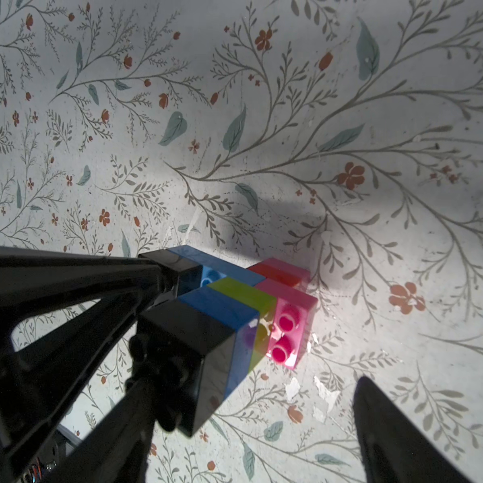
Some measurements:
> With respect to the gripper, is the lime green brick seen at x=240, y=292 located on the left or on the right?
For the lime green brick seen at x=240, y=292, it's left.
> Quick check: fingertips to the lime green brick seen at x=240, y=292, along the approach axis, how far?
I'd say 42 mm.
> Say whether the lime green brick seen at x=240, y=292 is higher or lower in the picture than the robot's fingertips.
The lime green brick seen at x=240, y=292 is higher in the picture.
